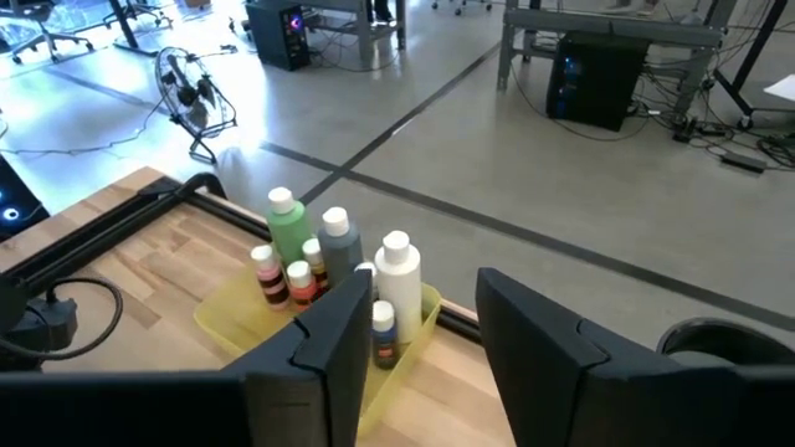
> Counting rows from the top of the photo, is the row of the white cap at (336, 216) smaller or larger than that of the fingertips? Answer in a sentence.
The row number is smaller for the white cap at (336, 216).
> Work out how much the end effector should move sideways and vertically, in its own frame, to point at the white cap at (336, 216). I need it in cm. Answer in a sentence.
The gripper should go 7.9 cm left and 10.3 cm down.
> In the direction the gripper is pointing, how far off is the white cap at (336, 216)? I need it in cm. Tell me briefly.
Roughly 33.4 cm.
